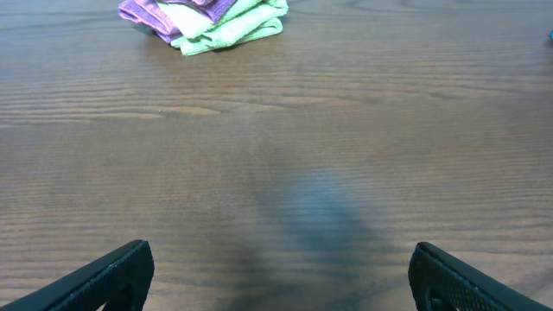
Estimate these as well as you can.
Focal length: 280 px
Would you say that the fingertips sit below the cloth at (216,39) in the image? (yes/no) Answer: Yes.
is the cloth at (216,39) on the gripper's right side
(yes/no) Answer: No.
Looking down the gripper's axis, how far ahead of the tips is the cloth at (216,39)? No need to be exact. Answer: Approximately 327 mm.
